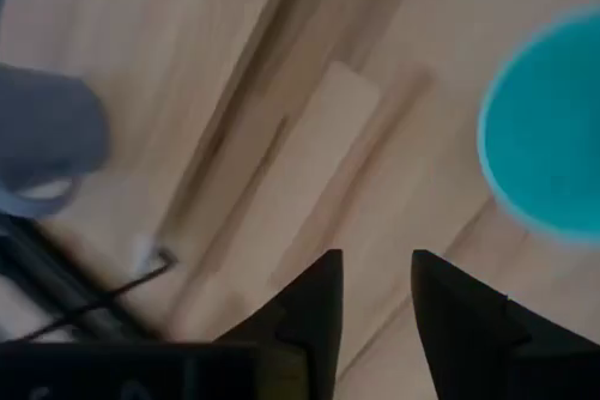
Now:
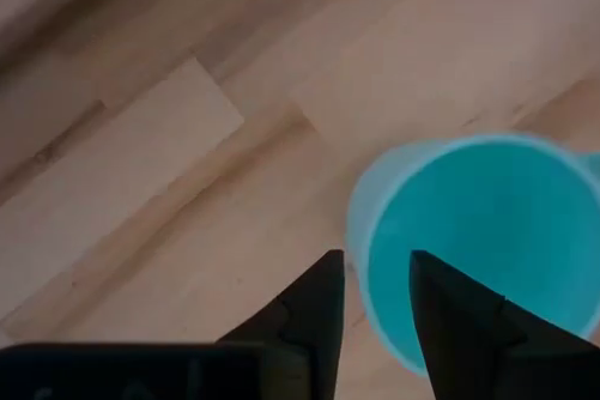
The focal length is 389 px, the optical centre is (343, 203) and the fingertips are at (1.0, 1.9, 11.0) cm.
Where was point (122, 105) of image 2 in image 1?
[300, 112]
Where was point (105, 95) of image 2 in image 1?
[288, 109]
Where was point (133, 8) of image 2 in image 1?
[289, 43]
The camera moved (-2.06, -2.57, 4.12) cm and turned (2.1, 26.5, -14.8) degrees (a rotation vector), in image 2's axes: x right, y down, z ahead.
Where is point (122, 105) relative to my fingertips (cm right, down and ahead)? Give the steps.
In image 1: (300, 112)
Lens distortion: small
With the camera's turn undone = (300, 112) rotated by (-2.1, -26.5, 14.8) degrees = (126, 79)
Disparity in y = 79 − 105 = -26 px
Pixels from centre = 79 − 203 = -124 px
Depth = (focal length × move down − pixels from centre × move ahead) ÷ disparity = (389 × (-2.57) − (-124) × 4.12) ÷ (-26) = (-999.73 − (-510.88)) ÷ (-26) = -488.85 ÷ (-26) = 18.8 cm
Right of the camera = (x − centre x) × depth ÷ focal length = (122 − 343) × 18.8 ÷ 389 = -10.7 cm
Down from the camera = (y − centre y) × depth ÷ focal length = (105 − 203) × 18.8 ÷ 389 = -4.7 cm
From the fingertips = (right, down, depth) − fingertips = (-10.7, -4.7, 18.8) − (1.0, 1.9, 11.0) = (-11.7, -6.6, 7.8) cm
Between the fingers? no
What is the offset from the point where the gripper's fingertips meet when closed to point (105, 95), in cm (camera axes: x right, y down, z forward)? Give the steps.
In image 1: (288, 109)
Lens distortion: small, but there's too little parallax to triangulate reliably
Depth by eye ≈ 19.0 cm
Right of the camera = (x − centre x) × depth ÷ focal length = (105 − 343) × 19.0 ÷ 389 = -11.6 cm
Down from the camera = (y − centre y) × depth ÷ focal length = (95 − 203) × 19.0 ÷ 389 = -5.3 cm
From the fingertips = (right, down, depth) − fingertips = (-11.6, -5.3, 19.0) − (1.0, 1.9, 11.0) = (-12.6, -7.2, 8.0) cm
Between the fingers? no
